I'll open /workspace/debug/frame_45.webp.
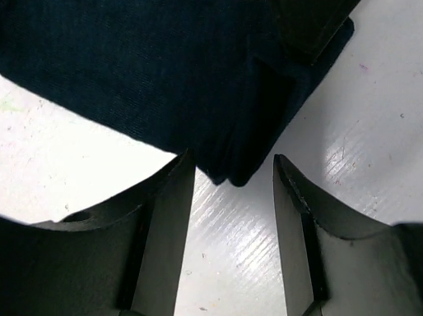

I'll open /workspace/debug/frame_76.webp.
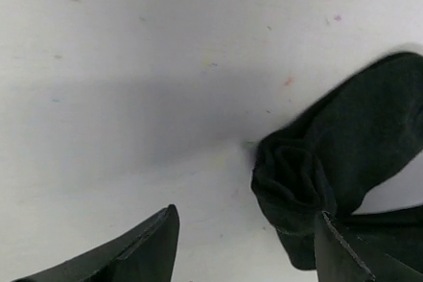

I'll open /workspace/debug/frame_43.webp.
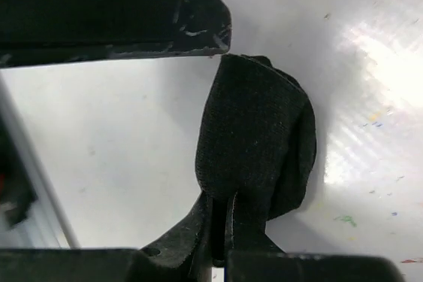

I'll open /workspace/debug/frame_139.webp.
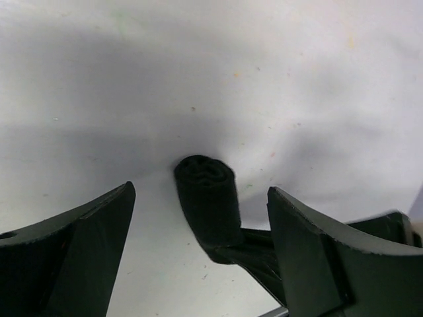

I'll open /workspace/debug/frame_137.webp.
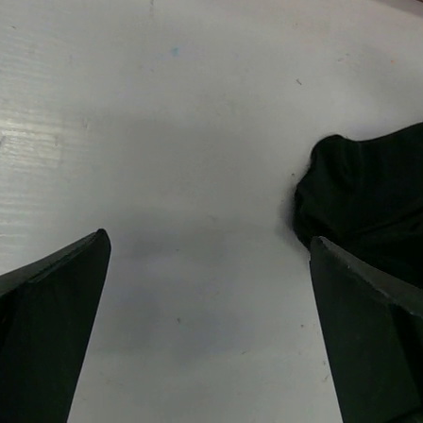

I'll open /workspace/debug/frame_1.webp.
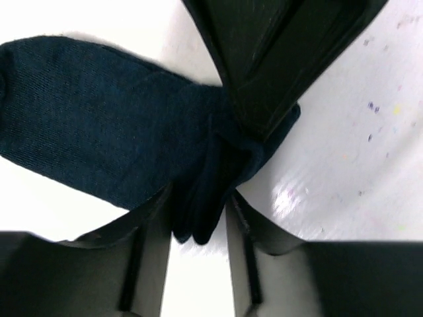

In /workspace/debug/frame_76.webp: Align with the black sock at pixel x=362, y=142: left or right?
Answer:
Right
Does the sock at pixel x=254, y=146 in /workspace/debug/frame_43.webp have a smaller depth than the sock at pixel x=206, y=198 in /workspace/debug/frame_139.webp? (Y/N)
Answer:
Y
